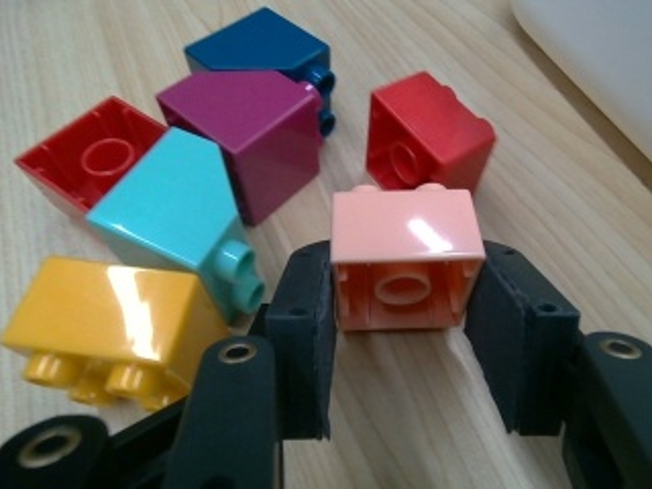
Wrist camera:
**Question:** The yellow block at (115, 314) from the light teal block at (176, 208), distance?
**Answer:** 0.026 meters

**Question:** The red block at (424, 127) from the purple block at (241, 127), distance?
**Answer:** 0.046 meters

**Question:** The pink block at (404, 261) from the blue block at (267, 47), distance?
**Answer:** 0.085 meters

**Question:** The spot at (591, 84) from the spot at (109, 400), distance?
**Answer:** 0.172 meters

